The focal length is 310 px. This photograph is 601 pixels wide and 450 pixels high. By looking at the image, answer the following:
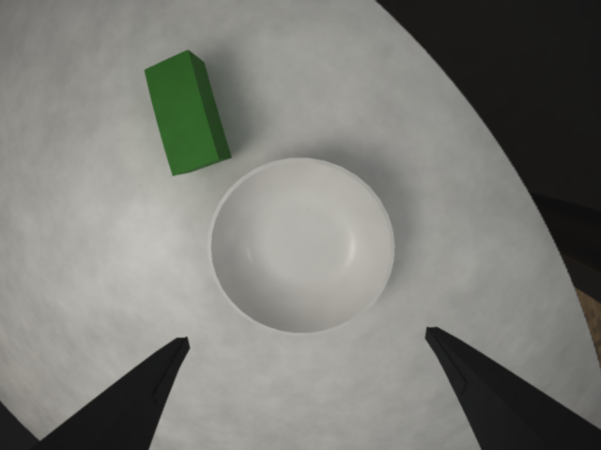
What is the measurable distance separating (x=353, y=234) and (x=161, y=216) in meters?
0.166

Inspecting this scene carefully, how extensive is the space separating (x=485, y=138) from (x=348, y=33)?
147 millimetres

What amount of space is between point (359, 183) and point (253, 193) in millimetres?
79

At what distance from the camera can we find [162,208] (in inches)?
10.17

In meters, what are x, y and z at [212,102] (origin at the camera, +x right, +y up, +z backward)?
(-0.069, 0.096, -0.228)

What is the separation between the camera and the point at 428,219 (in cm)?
25.3

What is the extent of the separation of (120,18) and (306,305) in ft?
1.044

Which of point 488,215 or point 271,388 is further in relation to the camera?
point 271,388

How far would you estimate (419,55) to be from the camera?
0.726 feet

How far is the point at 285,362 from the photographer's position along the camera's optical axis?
29.0 centimetres

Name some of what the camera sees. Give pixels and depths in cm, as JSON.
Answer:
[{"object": "block", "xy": [186, 113], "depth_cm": 20.4}, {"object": "bowl", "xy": [300, 247], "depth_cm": 25.8}]

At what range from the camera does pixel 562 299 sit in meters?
0.268

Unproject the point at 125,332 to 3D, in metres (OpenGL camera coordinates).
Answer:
(-0.190, -0.116, -0.292)

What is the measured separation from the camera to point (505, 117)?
2.199 feet

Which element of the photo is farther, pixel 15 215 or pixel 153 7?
pixel 15 215

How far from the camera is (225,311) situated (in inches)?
10.99

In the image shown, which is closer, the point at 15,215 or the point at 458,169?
the point at 458,169

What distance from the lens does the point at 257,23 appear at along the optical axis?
0.220 meters
